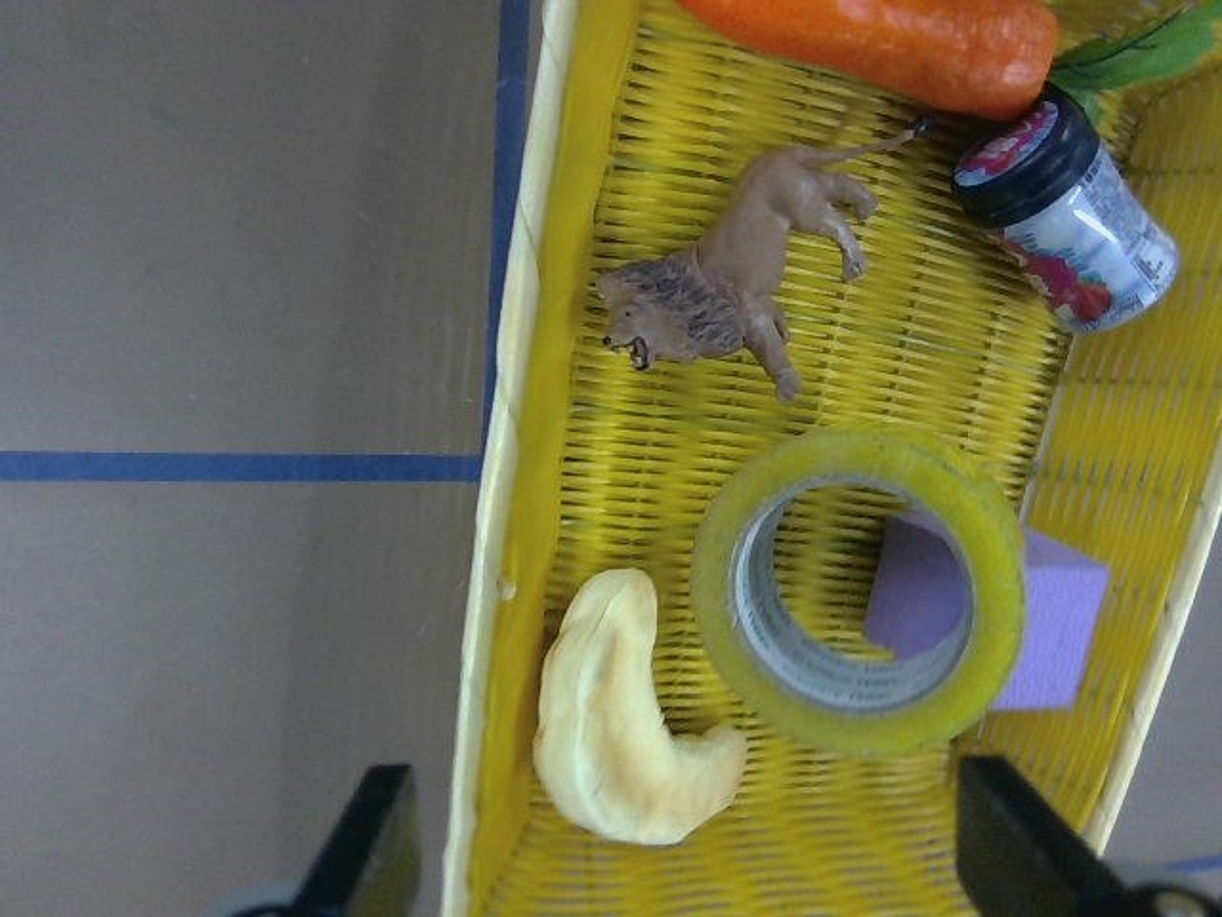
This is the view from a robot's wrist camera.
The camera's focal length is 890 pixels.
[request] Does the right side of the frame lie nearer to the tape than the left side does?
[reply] Yes.
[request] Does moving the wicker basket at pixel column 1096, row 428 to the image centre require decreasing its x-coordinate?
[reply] Yes.
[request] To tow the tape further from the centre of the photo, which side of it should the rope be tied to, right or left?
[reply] Right.
